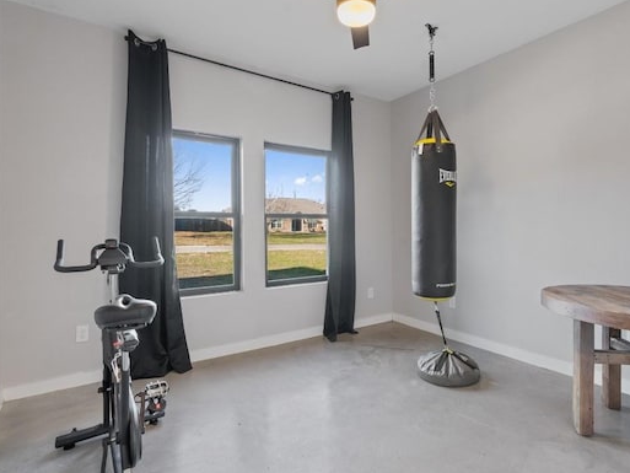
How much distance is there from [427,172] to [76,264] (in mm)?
2767

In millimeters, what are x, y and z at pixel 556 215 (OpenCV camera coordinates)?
(1998, -173, 2767)

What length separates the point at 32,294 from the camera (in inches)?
107

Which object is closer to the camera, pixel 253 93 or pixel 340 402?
pixel 340 402

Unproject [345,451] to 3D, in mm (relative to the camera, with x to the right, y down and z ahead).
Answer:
(172, 1149, 1919)

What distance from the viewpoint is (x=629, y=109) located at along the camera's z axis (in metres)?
2.31

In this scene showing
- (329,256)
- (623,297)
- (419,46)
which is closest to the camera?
(623,297)

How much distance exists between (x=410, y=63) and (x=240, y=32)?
1.61 metres

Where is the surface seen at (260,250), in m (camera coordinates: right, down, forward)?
(-0.53, 0.13, 3.62)

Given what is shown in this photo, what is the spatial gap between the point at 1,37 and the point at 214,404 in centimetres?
292

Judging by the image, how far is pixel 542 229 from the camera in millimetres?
2876

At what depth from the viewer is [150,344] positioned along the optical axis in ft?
9.81

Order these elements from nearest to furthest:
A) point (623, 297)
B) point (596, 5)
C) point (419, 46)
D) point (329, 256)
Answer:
point (623, 297) → point (596, 5) → point (419, 46) → point (329, 256)

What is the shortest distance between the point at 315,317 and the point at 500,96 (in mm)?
2895

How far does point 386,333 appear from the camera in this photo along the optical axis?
156 inches

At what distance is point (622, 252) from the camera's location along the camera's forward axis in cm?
238

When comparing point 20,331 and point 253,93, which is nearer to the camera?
point 20,331

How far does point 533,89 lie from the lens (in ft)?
9.45

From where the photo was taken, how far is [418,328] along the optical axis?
411 cm

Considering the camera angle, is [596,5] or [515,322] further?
[515,322]

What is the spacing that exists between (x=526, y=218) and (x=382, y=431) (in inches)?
85.3

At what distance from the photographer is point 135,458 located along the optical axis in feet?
5.10

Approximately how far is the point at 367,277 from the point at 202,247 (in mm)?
1950
